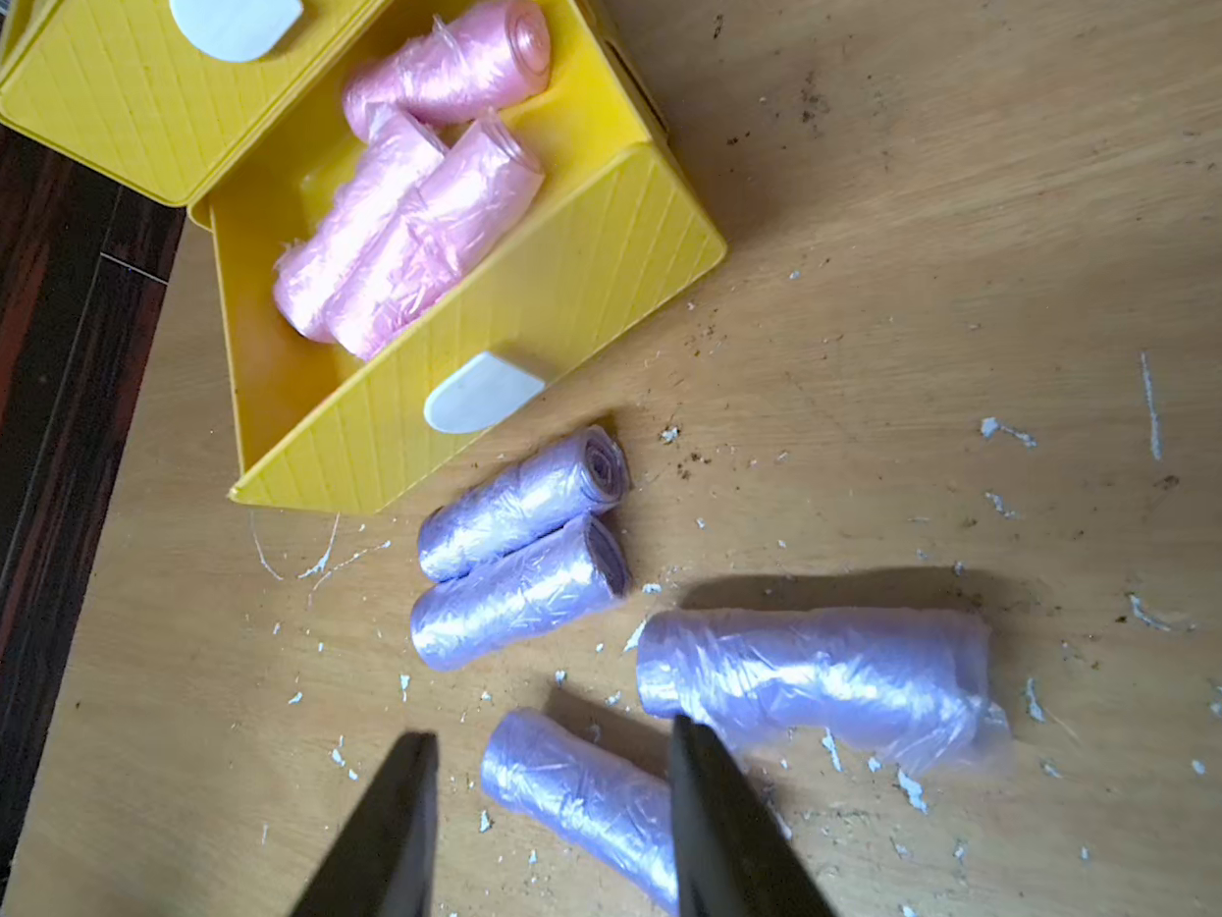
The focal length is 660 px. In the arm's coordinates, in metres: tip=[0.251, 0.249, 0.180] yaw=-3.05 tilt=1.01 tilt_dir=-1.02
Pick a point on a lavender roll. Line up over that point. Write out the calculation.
Lavender roll: pixel (554, 779)
Where the gripper would land: (814, 725)
Error right in the picture ≈ -0.094 m
Error up in the picture ≈ -0.019 m
Picture right, in the arm's axes = (cos(yaw), sin(yaw)) = (cos(-3.05), sin(-3.05)) = (-0.996, -0.091)
Picture up, in the arm's axes = (-sin(yaw), cos(yaw)) = (0.091, -0.996)
Move = error right * picture right + error up * picture up = -0.094 * (-0.996, -0.091) + (-0.019) * (0.091, -0.996) = (0.092, 0.027) m
New position = tip + move = (0.251, 0.249) + (0.092, 0.027) = (0.343, 0.276) m
Distance to move = sqrt(0.092^2 + 0.027^2) = 0.096 m
Lined up before the move (within 0.02 m)? 0.096 >= 0.02, so no
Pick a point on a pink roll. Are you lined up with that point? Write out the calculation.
Pink roll: pixel (475, 67)
Where the gripper would land: (814, 725)
Error right in the picture ≈ -0.073 m
Error up in the picture ≈ 0.225 m
Picture right, in the arm's axes = (cos(yaw), sin(yaw)) = (cos(-3.05), sin(-3.05)) = (-0.996, -0.091)
Picture up, in the arm's axes = (-sin(yaw), cos(yaw)) = (0.091, -0.996)
Move = error right * picture right + error up * picture up = -0.073 * (-0.996, -0.091) + 0.225 * (0.091, -0.996) = (0.093, -0.217) m
New position = tip + move = (0.251, 0.249) + (0.093, -0.217) = (0.344, 0.032) m
Distance to move = sqrt(0.093^2 + (-0.217)^2) = 0.236 m
Lined up (within 0.02 m)? 0.236 >= 0.02, so no
